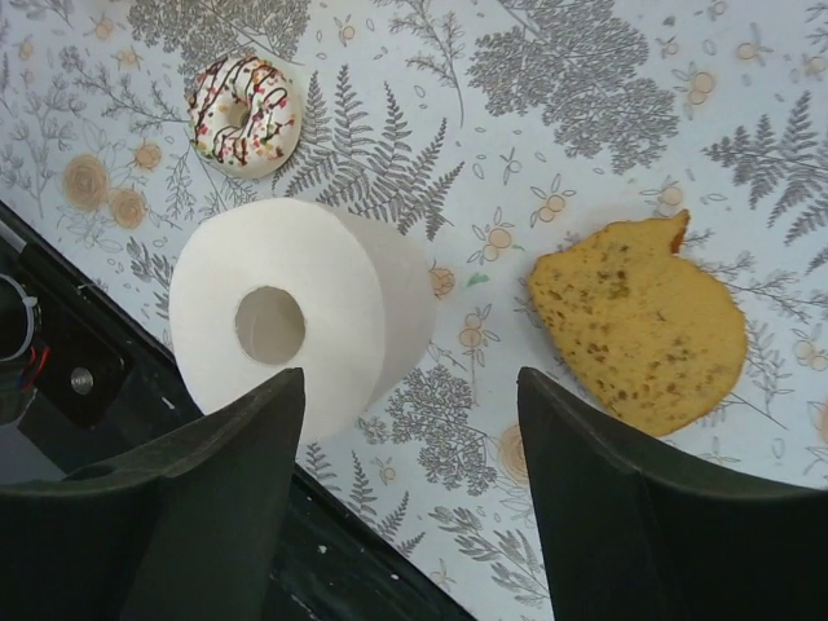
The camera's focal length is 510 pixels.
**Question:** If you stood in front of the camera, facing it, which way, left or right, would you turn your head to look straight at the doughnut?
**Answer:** Right

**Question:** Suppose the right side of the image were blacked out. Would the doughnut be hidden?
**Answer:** No

